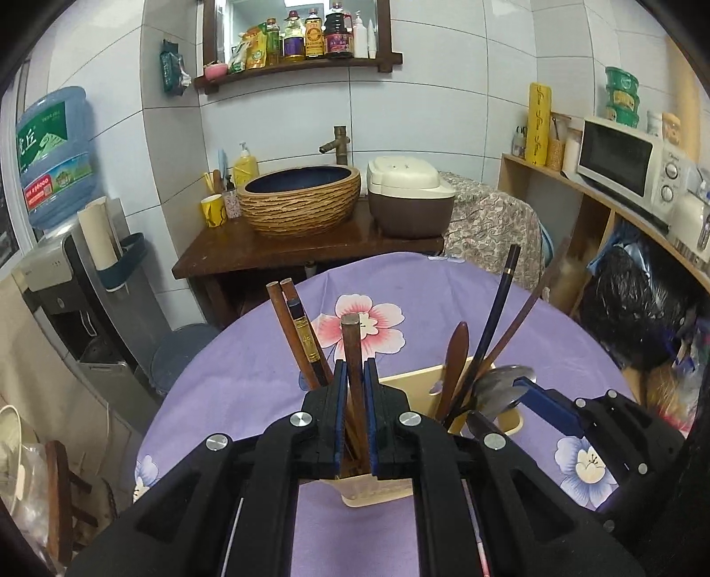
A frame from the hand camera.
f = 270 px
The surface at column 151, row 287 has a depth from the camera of 0.753 m.
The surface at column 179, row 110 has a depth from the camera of 0.608 m.
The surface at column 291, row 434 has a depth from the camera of 0.069 m.
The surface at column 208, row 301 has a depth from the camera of 0.878 m.
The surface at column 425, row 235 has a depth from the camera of 0.698 m.
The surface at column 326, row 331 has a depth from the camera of 0.439 m.
